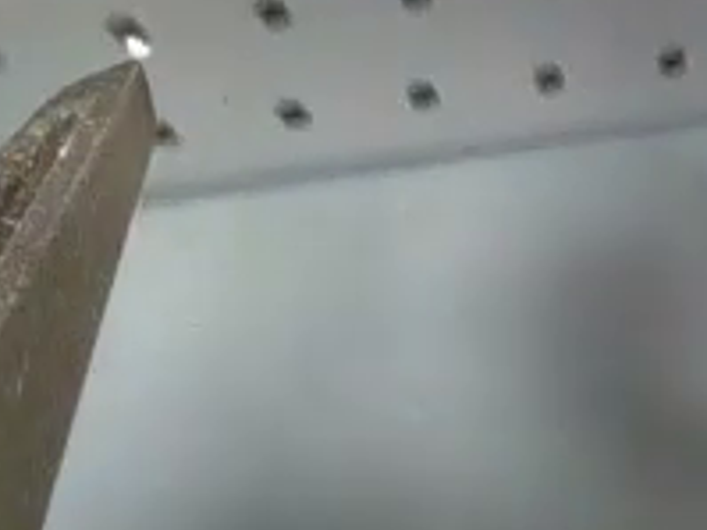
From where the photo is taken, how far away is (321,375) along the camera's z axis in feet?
0.647

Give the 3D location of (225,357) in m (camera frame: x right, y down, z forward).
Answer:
(-0.021, 0.015, 0.202)

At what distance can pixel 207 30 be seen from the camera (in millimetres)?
205

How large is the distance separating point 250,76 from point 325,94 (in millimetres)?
14

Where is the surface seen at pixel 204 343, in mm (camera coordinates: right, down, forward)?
(-24, 13, 204)

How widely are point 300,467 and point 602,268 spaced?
63 mm

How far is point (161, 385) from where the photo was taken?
0.200 metres

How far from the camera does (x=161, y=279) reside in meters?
0.216

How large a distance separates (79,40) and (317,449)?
0.265 feet

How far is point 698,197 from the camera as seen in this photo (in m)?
0.213

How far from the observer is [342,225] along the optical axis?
0.714 feet

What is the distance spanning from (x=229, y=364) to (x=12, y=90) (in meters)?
0.062

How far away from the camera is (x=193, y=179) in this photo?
0.228m

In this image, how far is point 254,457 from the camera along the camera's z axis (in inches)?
7.42

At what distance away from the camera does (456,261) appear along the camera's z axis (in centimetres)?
20.9

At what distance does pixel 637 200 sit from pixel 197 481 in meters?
0.093

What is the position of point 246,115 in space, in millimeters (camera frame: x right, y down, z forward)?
(-19, -28, 219)

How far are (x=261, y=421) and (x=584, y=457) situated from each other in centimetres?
5.2
